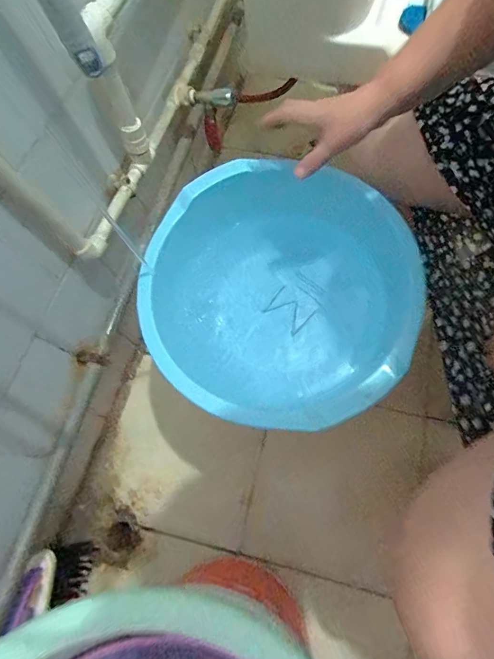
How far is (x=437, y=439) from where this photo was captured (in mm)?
705

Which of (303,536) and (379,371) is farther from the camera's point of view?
(303,536)

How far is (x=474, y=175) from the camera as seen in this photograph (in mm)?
382

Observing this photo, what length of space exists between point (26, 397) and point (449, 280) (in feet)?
1.978

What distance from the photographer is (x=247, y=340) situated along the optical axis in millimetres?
570

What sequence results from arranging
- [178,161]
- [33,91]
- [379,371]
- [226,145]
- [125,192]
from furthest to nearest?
1. [226,145]
2. [178,161]
3. [125,192]
4. [33,91]
5. [379,371]

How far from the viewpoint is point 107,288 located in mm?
685

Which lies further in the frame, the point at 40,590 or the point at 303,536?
the point at 303,536

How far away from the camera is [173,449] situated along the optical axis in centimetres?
77.3

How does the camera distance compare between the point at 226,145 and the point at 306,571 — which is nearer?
the point at 306,571

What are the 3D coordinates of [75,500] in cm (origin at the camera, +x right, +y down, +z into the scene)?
(-30.7, 30.3, 75.4)

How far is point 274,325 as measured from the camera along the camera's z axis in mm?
575

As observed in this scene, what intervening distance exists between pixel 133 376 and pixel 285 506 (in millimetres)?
395

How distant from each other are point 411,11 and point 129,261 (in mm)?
628

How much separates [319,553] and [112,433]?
0.445 metres

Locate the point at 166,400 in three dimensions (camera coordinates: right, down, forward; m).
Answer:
(-0.157, 0.137, 0.797)

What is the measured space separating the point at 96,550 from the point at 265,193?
0.678 meters

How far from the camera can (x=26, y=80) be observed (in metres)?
0.427

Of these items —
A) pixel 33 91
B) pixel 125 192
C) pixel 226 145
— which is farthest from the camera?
pixel 226 145

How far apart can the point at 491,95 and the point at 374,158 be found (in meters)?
0.240

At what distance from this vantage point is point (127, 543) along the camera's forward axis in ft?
2.378

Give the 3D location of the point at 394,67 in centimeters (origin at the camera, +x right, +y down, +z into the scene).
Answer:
(14.6, -26.0, 33.1)

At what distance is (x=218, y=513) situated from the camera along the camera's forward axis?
718 mm
